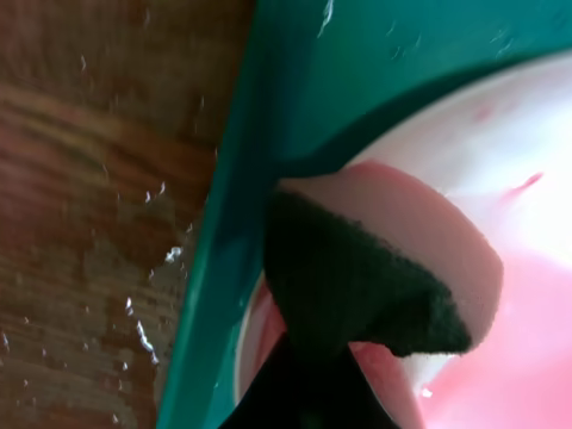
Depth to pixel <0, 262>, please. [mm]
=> 132
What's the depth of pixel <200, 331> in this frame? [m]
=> 0.133
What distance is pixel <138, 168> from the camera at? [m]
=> 0.117
